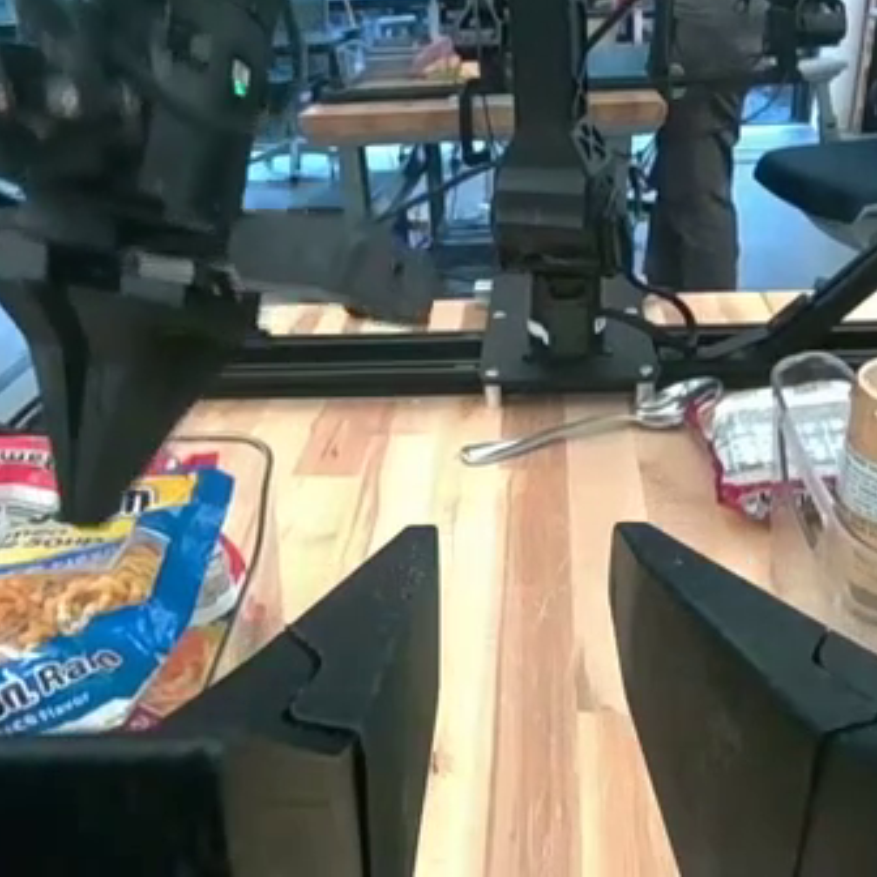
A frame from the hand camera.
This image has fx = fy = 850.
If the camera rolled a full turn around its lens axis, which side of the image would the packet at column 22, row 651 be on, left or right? left
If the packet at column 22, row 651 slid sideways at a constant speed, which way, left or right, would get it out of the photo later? right
